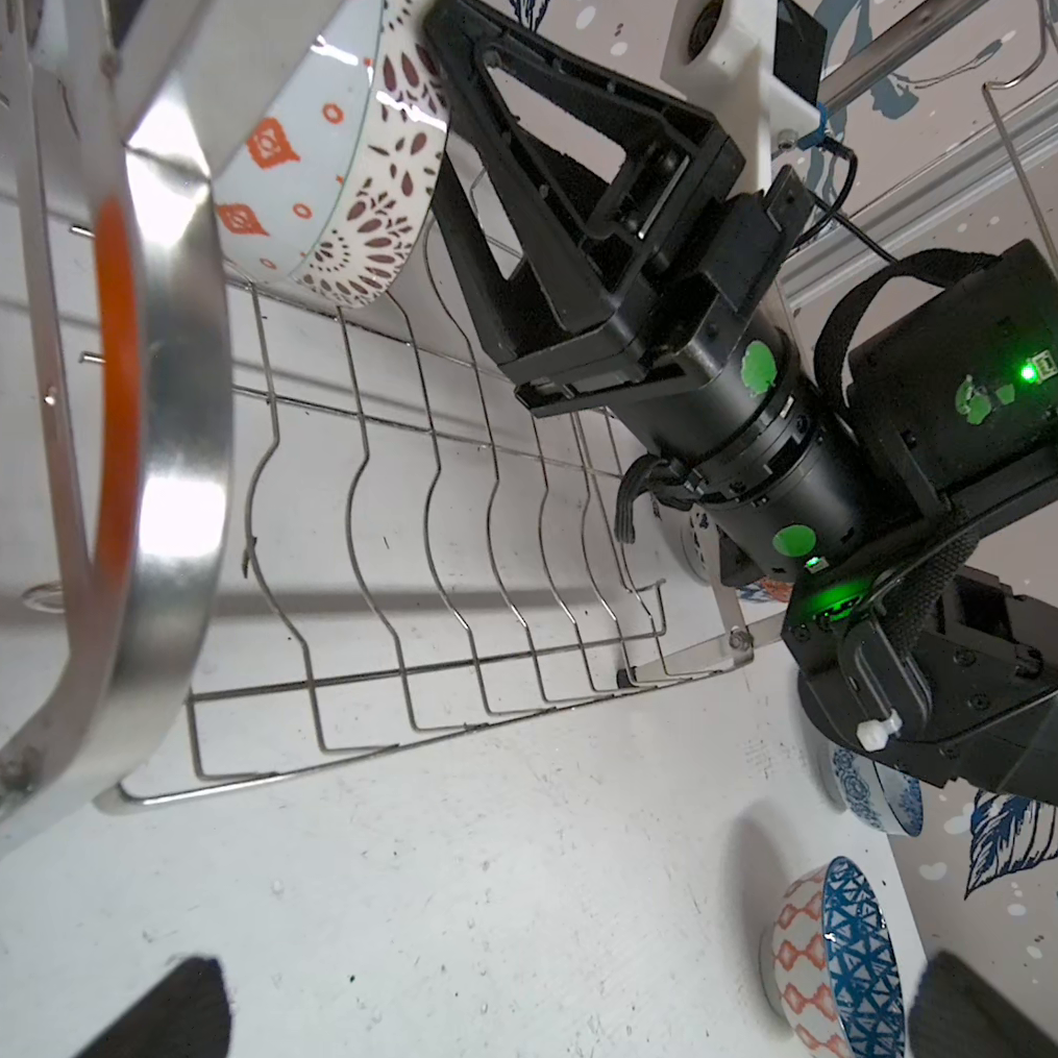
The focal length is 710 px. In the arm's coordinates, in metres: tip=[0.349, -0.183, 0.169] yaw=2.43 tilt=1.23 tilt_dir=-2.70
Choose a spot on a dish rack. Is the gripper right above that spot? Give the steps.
Dish rack: pixel (350, 580)
Going straight down, the gripper lands at: (97, 1032)
Gap right in the picture ≈ 0.044 m
Gap up in the picture ≈ 0.148 m
Picture right, in the arm's axes = (cos(yaw), sin(yaw)) = (cos(2.43), sin(2.43)) = (-0.757, 0.653)
Picture up, in the arm's axes = (-sin(yaw), cos(yaw)) = (-0.653, -0.757)
Move = gap right · picture right + gap up · picture up = 0.044 · (-0.757, 0.653) + 0.148 · (-0.653, -0.757) = (-0.130, -0.083) m
Target = tip + move = (0.349, -0.183) + (-0.130, -0.083) = (0.219, -0.266) m
Distance to move = √((-0.130)² + (-0.083)²) = 0.154 m
Lined up (within 0.02 m)? 0.154 ≥ 0.02, so no
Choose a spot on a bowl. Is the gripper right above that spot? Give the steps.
Bowl: pixel (822, 953)
Going straight down, the gripper lands at: (97, 1032)
Gap right in the picture ≈ 0.337 m
Gap up in the picture ≈ 0.041 m
Picture right, in the arm's axes = (cos(yaw), sin(yaw)) = (cos(2.43), sin(2.43)) = (-0.757, 0.653)
Picture up, in the arm's axes = (-sin(yaw), cos(yaw)) = (-0.653, -0.757)
Move = gap right · picture right + gap up · picture up = 0.337 · (-0.757, 0.653) + 0.041 · (-0.653, -0.757) = (-0.282, 0.189) m
Target = tip + move = (0.349, -0.183) + (-0.282, 0.189) = (0.067, 0.006) m
Distance to move = √((-0.282)² + 0.189²) = 0.339 m
Lined up (within 0.02 m)? 0.339 ≥ 0.02, so no
